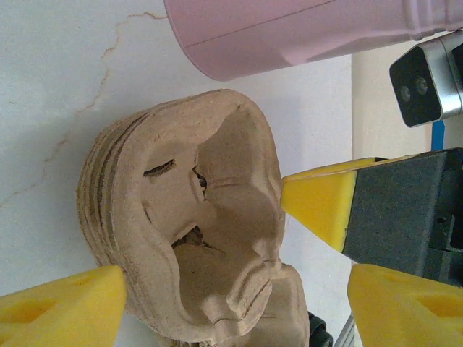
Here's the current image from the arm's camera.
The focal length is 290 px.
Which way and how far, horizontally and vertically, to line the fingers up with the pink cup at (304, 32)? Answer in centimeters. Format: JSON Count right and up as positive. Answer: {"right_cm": 3.7, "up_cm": 7.4}
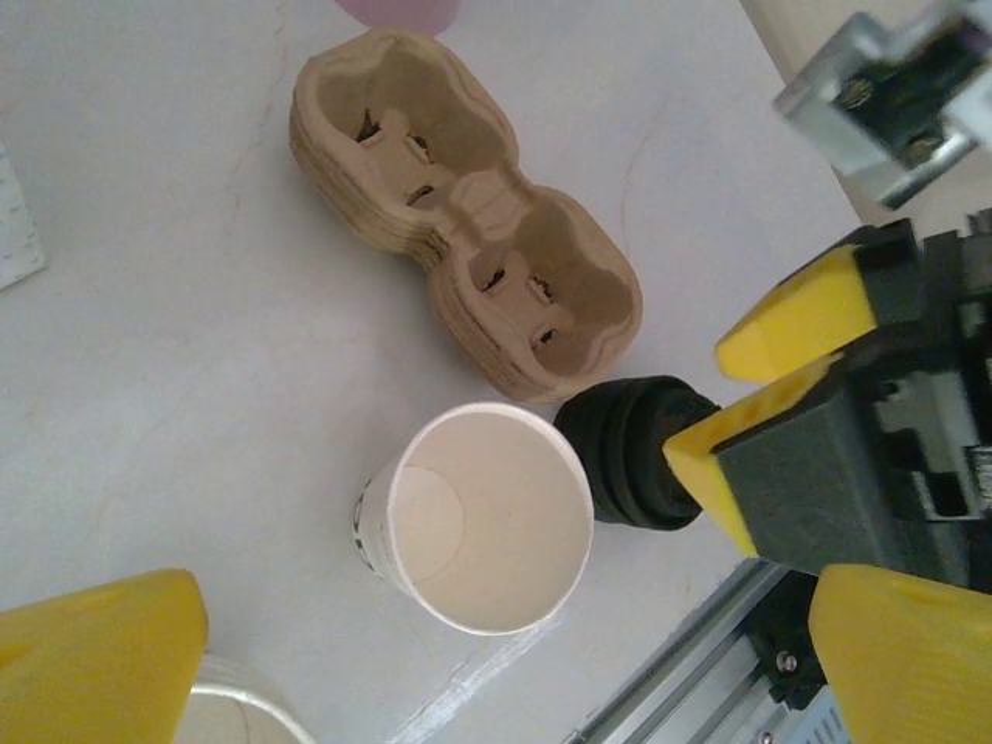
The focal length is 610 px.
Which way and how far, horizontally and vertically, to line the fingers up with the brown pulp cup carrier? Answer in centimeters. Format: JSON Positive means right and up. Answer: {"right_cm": -1.9, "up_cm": 0.8}
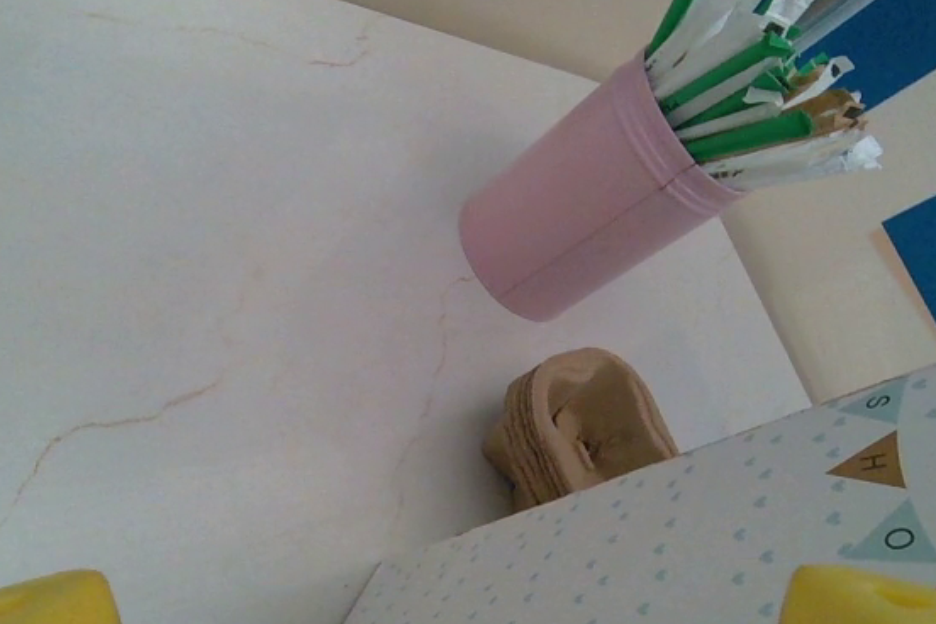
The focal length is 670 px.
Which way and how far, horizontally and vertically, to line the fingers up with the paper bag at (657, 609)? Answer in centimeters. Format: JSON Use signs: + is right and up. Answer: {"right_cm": 5.0, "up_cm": -5.0}
